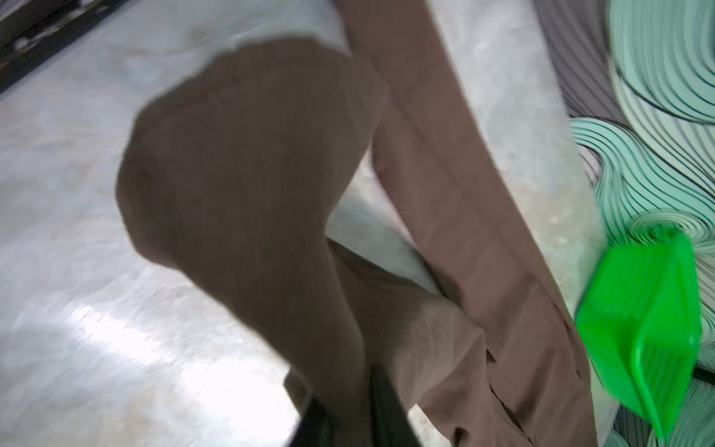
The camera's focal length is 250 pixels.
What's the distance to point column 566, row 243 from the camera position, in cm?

45.2 cm.

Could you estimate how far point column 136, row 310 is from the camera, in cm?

17.4 cm.

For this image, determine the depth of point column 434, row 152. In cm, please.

27.8 cm.

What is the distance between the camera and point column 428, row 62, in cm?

25.7 cm.

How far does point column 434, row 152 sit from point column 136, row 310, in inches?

11.6 in.

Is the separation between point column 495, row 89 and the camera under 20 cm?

No.

